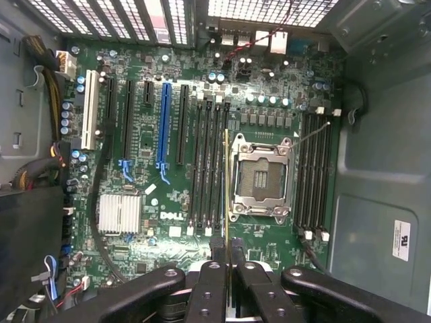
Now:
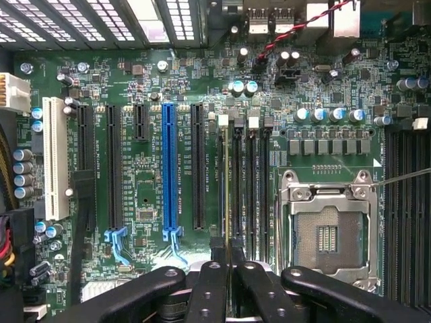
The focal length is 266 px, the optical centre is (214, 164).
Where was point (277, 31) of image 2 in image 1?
[238, 44]
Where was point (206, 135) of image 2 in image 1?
[189, 106]
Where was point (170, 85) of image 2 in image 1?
[169, 71]
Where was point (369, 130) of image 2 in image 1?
[293, 113]
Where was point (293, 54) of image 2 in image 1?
[247, 60]
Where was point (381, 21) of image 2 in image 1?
[304, 45]
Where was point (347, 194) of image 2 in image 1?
[275, 152]
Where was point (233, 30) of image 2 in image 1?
[212, 41]
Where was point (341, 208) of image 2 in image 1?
[270, 159]
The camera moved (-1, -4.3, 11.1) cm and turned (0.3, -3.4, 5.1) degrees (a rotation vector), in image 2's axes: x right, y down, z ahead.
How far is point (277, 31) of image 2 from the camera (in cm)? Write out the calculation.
Match in image 1: (238, 44)
Lens distortion: small
Without the rotation = (238, 44) rotated by (-0.3, 3.4, -5.1) degrees = (243, 43)
Parallax in x = 243 - 277 = -34 px
Pixels from centre = 243 - 214 = 29 px
Depth = (focal length * move right - pixels from centre * move ahead) / parallax = (266 * (-1) - 29 * 11.1) / (-34) = (-266 - 321.9) / (-34) = -587.9 / (-34) = 17.3 cm
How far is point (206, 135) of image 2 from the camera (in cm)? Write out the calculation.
Match in image 1: (189, 106)
Lens distortion: small
Without the rotation = (189, 106) rotated by (-0.3, 3.4, -5.1) degrees = (200, 109)
Parallax in y = 109 - 135 = -26 px
Pixels from centre = 109 - 164 = -55 px
Depth = (focal length * move down - pixels from centre * move ahead) / parallax = (266 * (-4.3) - (-55) * 11.1) / (-26) = (-1143.8 - (-610.5)) / (-26) = -533.3 / (-26) = 20.5 cm
